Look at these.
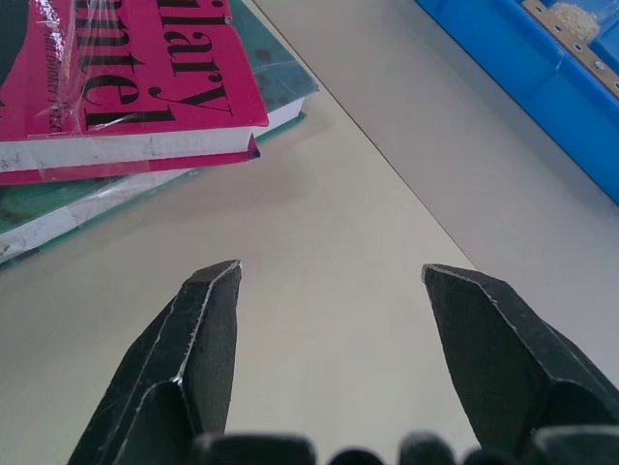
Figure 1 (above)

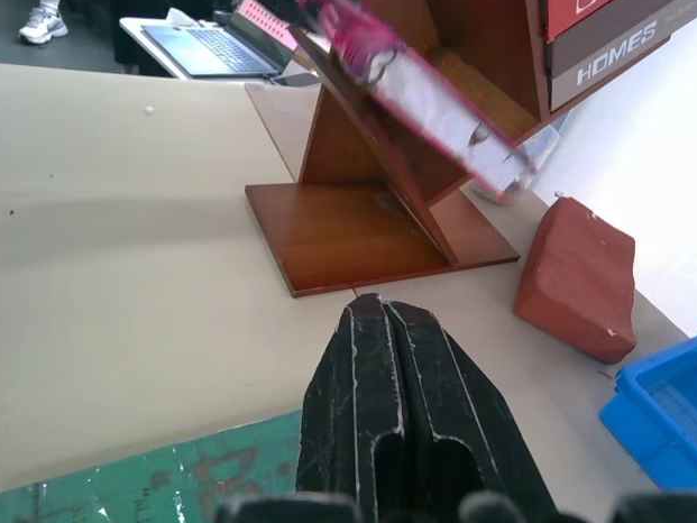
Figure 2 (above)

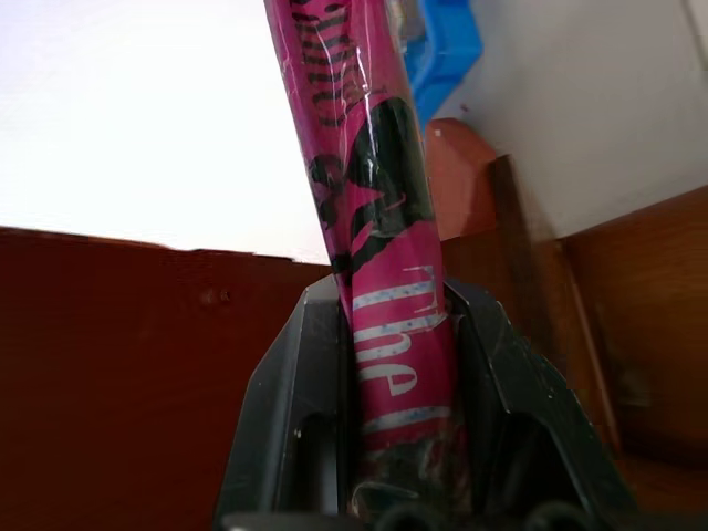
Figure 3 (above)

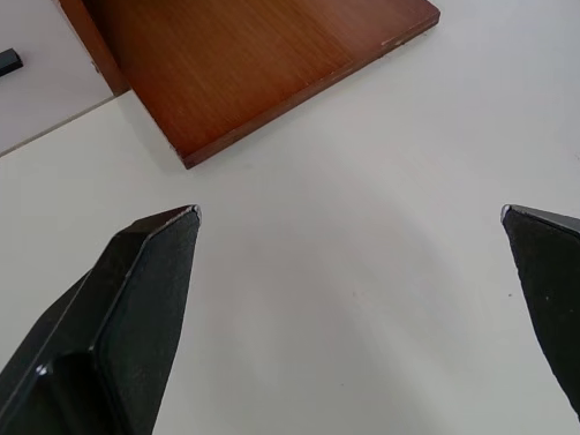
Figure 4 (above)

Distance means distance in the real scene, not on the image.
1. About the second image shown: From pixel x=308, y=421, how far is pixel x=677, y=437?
Roughly 37.0 centimetres.
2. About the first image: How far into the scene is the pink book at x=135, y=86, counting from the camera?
Its depth is about 17.7 centimetres.
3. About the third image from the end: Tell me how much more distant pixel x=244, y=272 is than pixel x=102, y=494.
Something like 16.0 centimetres.
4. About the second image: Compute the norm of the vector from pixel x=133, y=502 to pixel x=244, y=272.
Just about 19.3 centimetres.
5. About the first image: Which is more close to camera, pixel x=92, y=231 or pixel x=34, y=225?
It's pixel x=34, y=225.
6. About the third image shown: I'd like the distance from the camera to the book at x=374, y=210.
About 6.8 centimetres.
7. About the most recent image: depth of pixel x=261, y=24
Pixel x=261, y=24 sits about 25.5 centimetres away.
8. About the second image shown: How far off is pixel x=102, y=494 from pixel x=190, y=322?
Straight line: 12.7 centimetres.
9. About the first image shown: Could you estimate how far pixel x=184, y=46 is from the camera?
20.0 centimetres, roughly.
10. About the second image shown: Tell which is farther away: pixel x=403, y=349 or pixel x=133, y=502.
My answer is pixel x=133, y=502.
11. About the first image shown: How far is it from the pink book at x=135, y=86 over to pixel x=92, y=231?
7.5 centimetres
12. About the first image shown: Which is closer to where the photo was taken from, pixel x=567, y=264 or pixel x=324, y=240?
It looks like pixel x=324, y=240 is nearer.
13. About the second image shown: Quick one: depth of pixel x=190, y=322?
It's about 31.9 centimetres away.
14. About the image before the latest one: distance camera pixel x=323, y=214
Roughly 7.3 centimetres.
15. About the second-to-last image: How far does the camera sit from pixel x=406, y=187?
About 6.8 centimetres from the camera.
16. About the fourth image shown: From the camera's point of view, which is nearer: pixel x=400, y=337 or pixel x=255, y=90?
Pixel x=400, y=337 is nearer.
